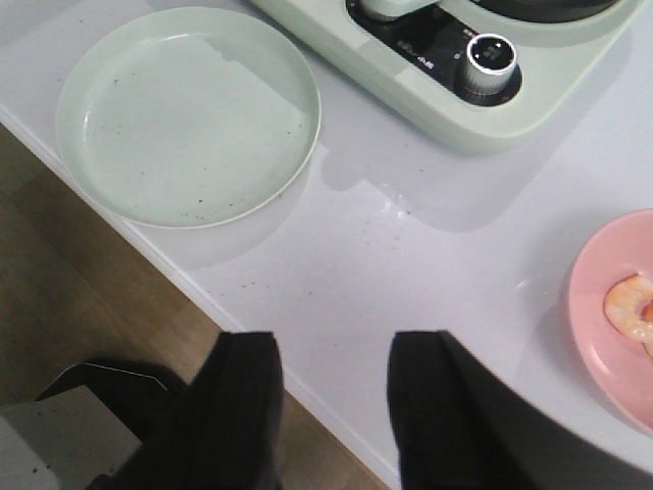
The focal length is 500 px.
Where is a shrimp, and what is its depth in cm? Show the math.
Pixel: (629, 300)
Edge pixels: (628, 277), (628, 337)
Apparent size = 337 - 277 = 60 px
Physical size ≈ 3.8 cm
Distance from the camera = focal length * physical size / apparent size = 500 * 3.8 / 60 = 31.7 cm
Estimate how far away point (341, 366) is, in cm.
31.7
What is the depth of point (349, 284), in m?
0.337
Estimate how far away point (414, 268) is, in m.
0.344
